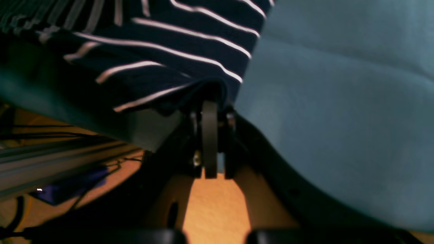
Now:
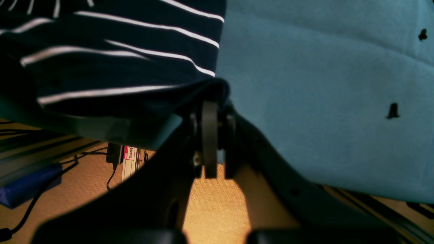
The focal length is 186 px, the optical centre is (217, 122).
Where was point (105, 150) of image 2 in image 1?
[139, 158]
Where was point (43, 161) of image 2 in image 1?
[91, 163]
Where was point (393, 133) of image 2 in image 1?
out of view
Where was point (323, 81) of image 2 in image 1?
[369, 110]
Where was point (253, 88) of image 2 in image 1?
[293, 114]
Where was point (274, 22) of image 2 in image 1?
[318, 52]
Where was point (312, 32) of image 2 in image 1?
[357, 62]
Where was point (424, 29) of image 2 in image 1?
out of view
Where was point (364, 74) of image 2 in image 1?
[416, 106]
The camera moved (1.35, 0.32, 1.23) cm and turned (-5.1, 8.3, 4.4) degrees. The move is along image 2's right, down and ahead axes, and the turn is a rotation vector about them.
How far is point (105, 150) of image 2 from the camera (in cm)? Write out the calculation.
In image 1: (139, 158)
Lens distortion: small
Without the rotation = (139, 158) rotated by (5.1, -8.3, -4.4) degrees = (109, 150)
Parallax in x = 109 − 105 = 4 px, too small to triangulate
Estimated depth ≈ 97.2 cm
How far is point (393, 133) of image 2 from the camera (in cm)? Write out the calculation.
In image 1: out of view, so can't triangulate
Estimated depth ≈ 22.0 cm
